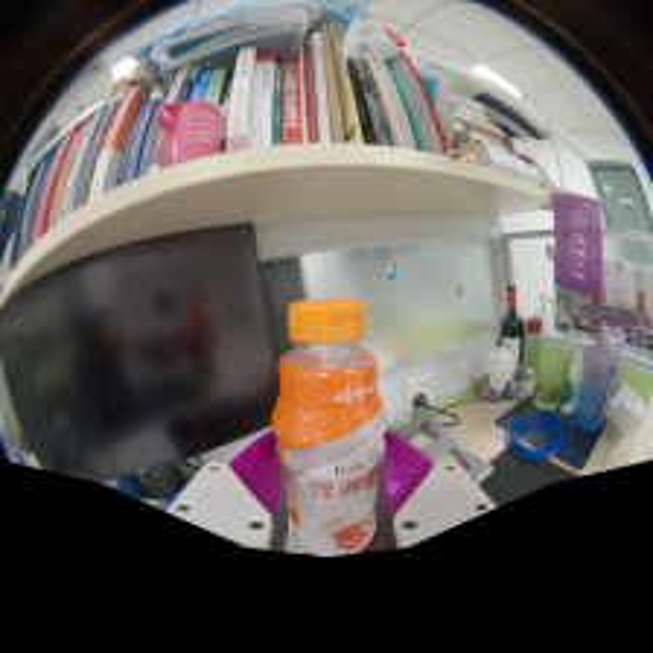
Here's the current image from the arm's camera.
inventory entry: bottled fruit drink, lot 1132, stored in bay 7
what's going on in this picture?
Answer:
a gripper with purple fingers is around an orange-capped drink bottle at an office desk, with a dark screen and a shelf full of books behind it.
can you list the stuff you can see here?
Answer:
a drink bottle with an orange cap, books, a pink cup, a black screen, a dark bottle with a red top, a coiled blue cable, a purple banner and some power sockets.
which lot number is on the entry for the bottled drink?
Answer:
it's lot 1132.
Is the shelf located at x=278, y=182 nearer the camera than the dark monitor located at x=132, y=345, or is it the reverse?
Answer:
The shelf
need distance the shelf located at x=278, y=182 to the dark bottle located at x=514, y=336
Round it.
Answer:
65 cm
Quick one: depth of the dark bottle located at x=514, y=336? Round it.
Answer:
54 cm
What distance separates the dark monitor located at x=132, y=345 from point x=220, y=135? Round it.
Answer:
27 cm
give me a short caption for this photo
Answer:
a fisheye view of an orange drink bottle in a gripper at a cluttered office desk.
